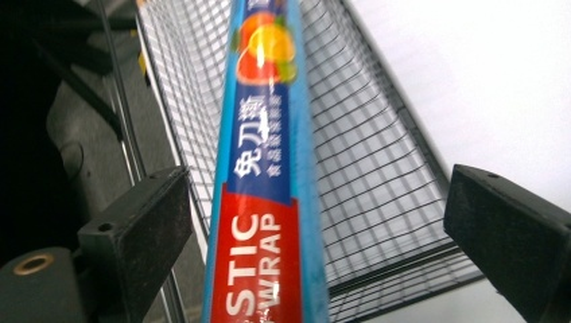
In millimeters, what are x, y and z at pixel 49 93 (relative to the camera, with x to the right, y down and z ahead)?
(-1049, -303, 1285)

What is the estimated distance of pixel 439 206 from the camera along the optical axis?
0.208 meters

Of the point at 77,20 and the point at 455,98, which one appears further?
the point at 77,20

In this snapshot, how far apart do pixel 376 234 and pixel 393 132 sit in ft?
0.263

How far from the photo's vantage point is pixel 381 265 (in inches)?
8.58

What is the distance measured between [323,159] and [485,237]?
169 mm

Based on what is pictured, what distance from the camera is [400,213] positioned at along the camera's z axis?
0.714 feet

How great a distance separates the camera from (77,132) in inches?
50.65

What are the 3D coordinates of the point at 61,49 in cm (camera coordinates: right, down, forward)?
(-83.1, -41.8, 107.3)

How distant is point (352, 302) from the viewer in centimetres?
20.5

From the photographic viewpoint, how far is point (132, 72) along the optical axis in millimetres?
1218

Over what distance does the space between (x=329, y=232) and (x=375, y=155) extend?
7.1 cm

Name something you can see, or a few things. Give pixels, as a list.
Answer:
- blue plastic wrap box (270, 167)
- wire basket (376, 167)

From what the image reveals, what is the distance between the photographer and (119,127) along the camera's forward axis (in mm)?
1174

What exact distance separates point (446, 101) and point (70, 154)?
151.7 centimetres

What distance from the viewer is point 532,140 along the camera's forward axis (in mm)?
193

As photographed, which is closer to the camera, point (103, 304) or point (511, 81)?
point (103, 304)

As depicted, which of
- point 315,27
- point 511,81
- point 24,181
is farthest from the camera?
point 24,181
